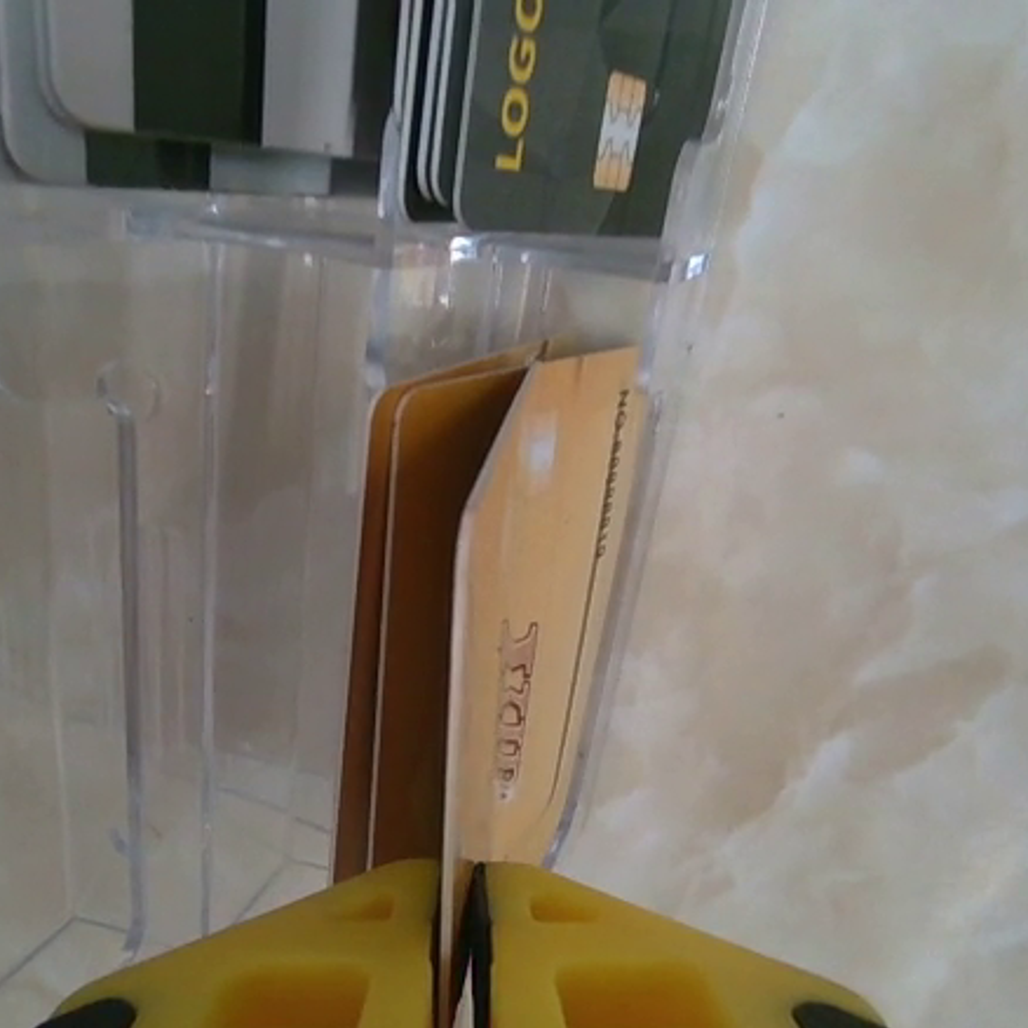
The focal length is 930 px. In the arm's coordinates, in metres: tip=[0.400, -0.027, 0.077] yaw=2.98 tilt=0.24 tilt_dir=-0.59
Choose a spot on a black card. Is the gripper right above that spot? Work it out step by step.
Black card: at (545, 97)
Where the gripper would land: (513, 761)
Error right in the image ≈ 0.003 m
Error up in the image ≈ 0.075 m
Image right, in the arm's axes = (cos(yaw), sin(yaw)) = (cos(2.98), sin(2.98)) = (-0.987, 0.161)
Image up, in the arm's axes = (-sin(yaw), cos(yaw)) = (-0.161, -0.987)
Move = error right × image right + error up × image up = 0.003 × (-0.987, 0.161) + 0.075 × (-0.161, -0.987) = (-0.015, -0.074) m
Target = tip + move = (0.400, -0.027) + (-0.015, -0.074) = (0.385, -0.101) m
Length of the move = √((-0.015)² + (-0.074)²) = 0.076 m
Lined up (within 0.02 m)? 0.076 ≥ 0.02, so no
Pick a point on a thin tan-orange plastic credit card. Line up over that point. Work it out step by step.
Thin tan-orange plastic credit card: at (533, 611)
Where the gripper would land: (513, 761)
Error right in the image ≈ 0.002 m
Error up in the image ≈ 0.022 m
Image right, in the arm's axes = (cos(yaw), sin(yaw)) = (cos(2.98), sin(2.98)) = (-0.987, 0.161)
Image up, in the arm's axes = (-sin(yaw), cos(yaw)) = (-0.161, -0.987)
Move = error right × image right + error up × image up = 0.002 × (-0.987, 0.161) + 0.022 × (-0.161, -0.987) = (-0.006, -0.021) m
Target = tip + move = (0.400, -0.027) + (-0.006, -0.021) = (0.394, -0.048) m
Length of the move = √((-0.006)² + (-0.021)²) = 0.022 m
Lined up before the move (within 0.02 m)? 0.022 ≥ 0.02, so no
